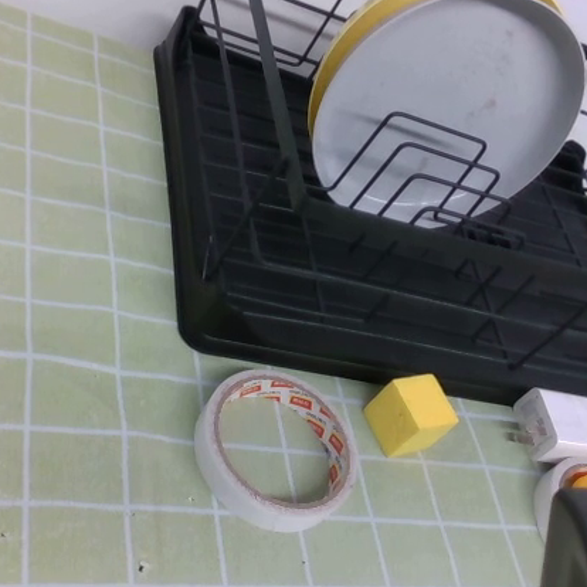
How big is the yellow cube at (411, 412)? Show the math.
Real size ~ 4.9 cm
Opposite edges: (375, 432), (445, 395)
Size in pixels = sqrt((445 - 375)**2 + (432 - 395)**2) = 79 px
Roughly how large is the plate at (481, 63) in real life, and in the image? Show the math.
Real size ~ 19.3 cm
Opposite edges: (327, 188), (569, 27)
Size in pixels = sqrt((569 - 327)**2 + (188 - 27)**2) = 291 px
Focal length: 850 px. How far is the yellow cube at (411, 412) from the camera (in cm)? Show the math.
Depth = focal length * real size / size in pixels = 850 * 4.9 / 79 = 52.7 cm
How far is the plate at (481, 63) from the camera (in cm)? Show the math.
Depth = focal length * real size / size in pixels = 850 * 19.3 / 291 = 56.4 cm
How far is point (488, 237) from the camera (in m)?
0.721
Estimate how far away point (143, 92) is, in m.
0.659
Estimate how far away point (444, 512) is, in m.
0.525
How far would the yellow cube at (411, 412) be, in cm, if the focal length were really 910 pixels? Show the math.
Depth = focal length * real size / size in pixels = 910 * 4.9 / 79 = 56.4 cm
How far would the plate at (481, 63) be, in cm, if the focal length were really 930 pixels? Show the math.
Depth = focal length * real size / size in pixels = 930 * 19.3 / 291 = 61.7 cm
